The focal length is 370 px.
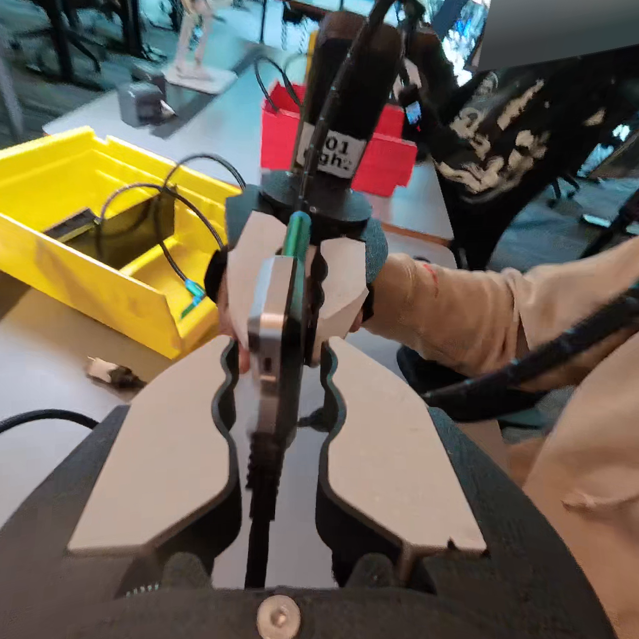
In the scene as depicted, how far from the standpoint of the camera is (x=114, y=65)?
3.208 meters

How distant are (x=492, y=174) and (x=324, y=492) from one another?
106.7 centimetres

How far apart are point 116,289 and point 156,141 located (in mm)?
520

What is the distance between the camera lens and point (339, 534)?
6.8 centimetres

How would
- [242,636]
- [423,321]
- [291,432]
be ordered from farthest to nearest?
[423,321]
[291,432]
[242,636]

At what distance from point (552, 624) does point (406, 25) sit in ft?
4.336

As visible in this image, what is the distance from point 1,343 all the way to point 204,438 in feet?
1.306

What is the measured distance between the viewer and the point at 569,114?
95.3 centimetres

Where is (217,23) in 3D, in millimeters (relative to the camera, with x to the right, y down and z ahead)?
(-1233, -3349, 4675)

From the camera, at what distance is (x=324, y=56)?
0.206 m

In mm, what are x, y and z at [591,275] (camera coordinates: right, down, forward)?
(247, -34, 381)

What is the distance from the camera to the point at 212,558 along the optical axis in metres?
0.072

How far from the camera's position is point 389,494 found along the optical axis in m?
0.069

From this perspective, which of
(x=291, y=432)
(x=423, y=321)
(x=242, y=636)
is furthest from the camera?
(x=423, y=321)

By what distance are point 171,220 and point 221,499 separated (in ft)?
1.653

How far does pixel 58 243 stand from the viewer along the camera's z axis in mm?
323

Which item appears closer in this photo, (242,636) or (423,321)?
(242,636)

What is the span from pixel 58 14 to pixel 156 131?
277.1cm

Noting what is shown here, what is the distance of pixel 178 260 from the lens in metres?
0.503

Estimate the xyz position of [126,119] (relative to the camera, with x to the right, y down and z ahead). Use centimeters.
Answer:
(-38.5, -38.1, 74.3)

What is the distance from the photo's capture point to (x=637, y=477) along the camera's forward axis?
290 mm
